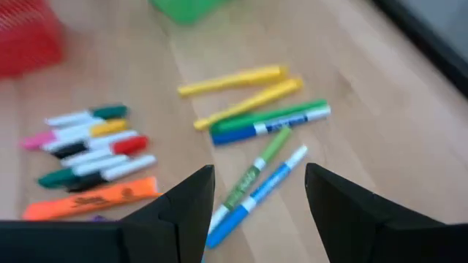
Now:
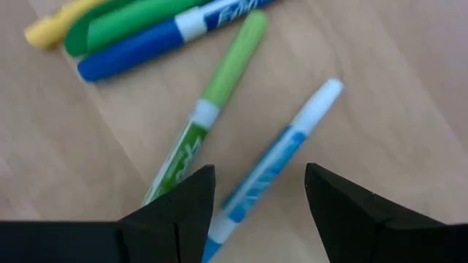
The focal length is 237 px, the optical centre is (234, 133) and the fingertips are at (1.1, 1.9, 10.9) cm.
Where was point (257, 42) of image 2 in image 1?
[285, 137]
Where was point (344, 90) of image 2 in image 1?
[325, 161]
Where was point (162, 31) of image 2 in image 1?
[248, 129]
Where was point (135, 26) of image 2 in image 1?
[238, 126]
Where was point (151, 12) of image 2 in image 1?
[246, 123]
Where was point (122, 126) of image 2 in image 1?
[223, 165]
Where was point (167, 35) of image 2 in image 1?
[250, 131]
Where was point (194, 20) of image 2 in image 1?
[261, 127]
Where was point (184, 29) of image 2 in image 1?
[257, 130]
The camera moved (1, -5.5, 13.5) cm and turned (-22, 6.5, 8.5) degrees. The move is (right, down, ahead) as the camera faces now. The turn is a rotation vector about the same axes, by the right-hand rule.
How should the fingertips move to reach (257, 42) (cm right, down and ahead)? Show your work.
In image 1: (285, 137)
Lens distortion: small
Corrected for the turn = (285, 137) rotated by (22, -6.5, -8.5) degrees = (253, 37)
Parallax in y = 37 - 42 = -5 px, too small to triangulate
Depth by eye ≈ 10.9 cm
Right of the camera = (x - centre x) * depth / focal length = (257 - 234) * 10.9 / 237 = 1.1 cm
Down from the camera = (y - centre y) * depth / focal length = (42 - 133) * 10.9 / 237 = -4.2 cm
Offset = (right, down, depth) - fingertips = (1.1, -4.2, 10.9) - (1.1, 1.9, 10.9) = (0.0, -6.1, 0.0) cm
Between the fingers? no
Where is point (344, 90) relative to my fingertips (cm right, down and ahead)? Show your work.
In image 1: (325, 161)
Lens distortion: small
Corrected for the turn = (325, 161) rotated by (22, -6.5, -8.5) degrees = (294, 57)
Parallax in x = 294 - 344 = -50 px
Pixels from centre = 294 - 234 = 60 px
Depth = (focal length * move right - pixels from centre * move ahead) / parallax = (237 * 1 - 60 * 13.5) / (-50) = (237 - 810) / (-50) = -573 / (-50) = 11.5 cm
Right of the camera = (x - centre x) * depth / focal length = (344 - 234) * 11.5 / 237 = 5.3 cm
Down from the camera = (y - centre y) * depth / focal length = (90 - 133) * 11.5 / 237 = -2.1 cm
Offset = (right, down, depth) - fingertips = (5.3, -2.1, 11.5) - (1.1, 1.9, 10.9) = (4.2, -4.0, 0.6) cm
Between the fingers? no
